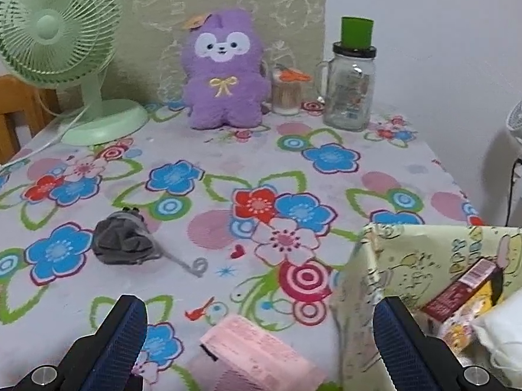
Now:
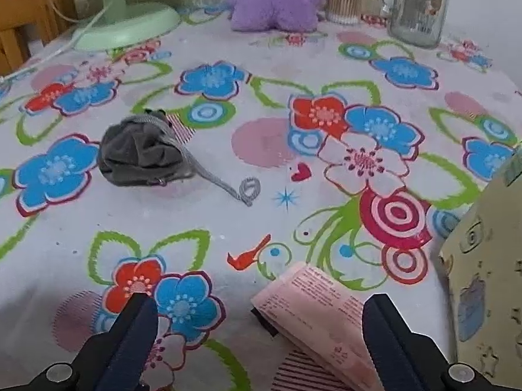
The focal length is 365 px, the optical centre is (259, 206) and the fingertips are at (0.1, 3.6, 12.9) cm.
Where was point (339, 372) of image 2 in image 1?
[258, 382]
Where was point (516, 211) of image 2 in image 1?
[357, 273]
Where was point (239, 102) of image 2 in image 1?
[194, 197]
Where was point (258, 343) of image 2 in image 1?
[205, 365]
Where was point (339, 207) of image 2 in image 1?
[263, 275]
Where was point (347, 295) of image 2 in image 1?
[263, 333]
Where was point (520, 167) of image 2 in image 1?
[359, 244]
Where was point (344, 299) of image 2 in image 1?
[261, 336]
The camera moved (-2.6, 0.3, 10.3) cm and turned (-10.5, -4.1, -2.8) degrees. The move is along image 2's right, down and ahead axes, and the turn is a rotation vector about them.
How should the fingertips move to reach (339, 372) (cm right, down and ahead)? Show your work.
Same point in image 1: (258, 382)
Lens distortion: too large to triangulate
Estimated depth ~ 15.4 cm
Right of the camera ~ 3.7 cm
Down from the camera ~ 7.7 cm
Offset = (right, down, depth) - fingertips = (3.7, 7.7, 15.4) - (0.1, 3.6, 12.9) = (3.6, 4.1, 2.5) cm
Between the fingers? no
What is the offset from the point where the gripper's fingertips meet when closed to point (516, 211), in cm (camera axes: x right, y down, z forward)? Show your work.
Same point in image 1: (357, 273)
Lens distortion: too large to triangulate
Estimated depth ~ 12.0 cm
Right of the camera ~ 10.3 cm
Down from the camera ~ 0.2 cm
Offset = (right, down, depth) - fingertips = (10.3, 0.2, 12.0) - (0.1, 3.6, 12.9) = (10.2, -3.4, -0.9) cm
Between the fingers? no
